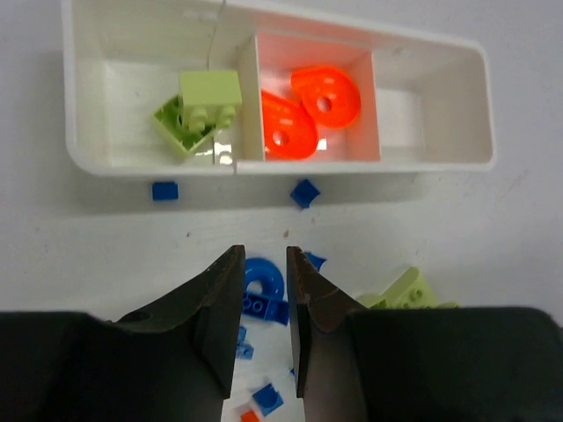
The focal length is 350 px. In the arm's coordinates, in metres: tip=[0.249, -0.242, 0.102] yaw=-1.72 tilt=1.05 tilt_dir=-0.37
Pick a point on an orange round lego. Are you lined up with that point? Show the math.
Orange round lego: pixel (329, 94)
Where the gripper would land if lowered vertically: (224, 255)
Offset right in the image ≈ 0.068 m
Offset up in the image ≈ 0.115 m
Image right, in the arm's axes = (cos(yaw), sin(yaw)) = (cos(-1.72), sin(-1.72)) = (-0.149, -0.989)
Image up, in the arm's axes = (-sin(yaw), cos(yaw)) = (0.989, -0.149)
Move = offset right × image right + offset up × image up = 0.068 × (-0.149, -0.989) + 0.115 × (0.989, -0.149) = (0.104, -0.084) m
New position = tip + move = (0.249, -0.242) + (0.104, -0.084) = (0.353, -0.326) m
Distance to move = √(0.104² + (-0.084)²) = 0.134 m
Lined up (within 0.02 m)? 0.134 ≥ 0.02, so no
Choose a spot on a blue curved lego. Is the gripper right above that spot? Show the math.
Blue curved lego: pixel (260, 307)
Where the gripper would land if lowered vertically: (224, 255)
Offset right in the image ≈ 0.020 m
Offset up in the image ≈ -0.034 m
Image right, in the arm's axes = (cos(yaw), sin(yaw)) = (cos(-1.72), sin(-1.72)) = (-0.149, -0.989)
Image up, in the arm's axes = (-sin(yaw), cos(yaw)) = (0.989, -0.149)
Move = offset right × image right + offset up × image up = 0.020 × (-0.149, -0.989) + (-0.034) × (0.989, -0.149) = (-0.037, -0.015) m
New position = tip + move = (0.249, -0.242) + (-0.037, -0.015) = (0.212, -0.257) m
Distance to move = √((-0.037)² + (-0.015)²) = 0.040 m
Lined up (within 0.02 m)? 0.040 ≥ 0.02, so no
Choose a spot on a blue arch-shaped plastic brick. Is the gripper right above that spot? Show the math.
Blue arch-shaped plastic brick: pixel (262, 272)
Where the gripper would land if lowered vertically: (224, 255)
Offset right in the image ≈ 0.023 m
Offset up in the image ≈ -0.012 m
Image right, in the arm's axes = (cos(yaw), sin(yaw)) = (cos(-1.72), sin(-1.72)) = (-0.149, -0.989)
Image up, in the arm's axes = (-sin(yaw), cos(yaw)) = (0.989, -0.149)
Move = offset right × image right + offset up × image up = 0.023 × (-0.149, -0.989) + (-0.012) × (0.989, -0.149) = (-0.015, -0.021) m
New position = tip + move = (0.249, -0.242) + (-0.015, -0.021) = (0.234, -0.263) m
Distance to move = √((-0.015)² + (-0.021)²) = 0.026 m
Lined up (within 0.02 m)? 0.026 ≥ 0.02, so no
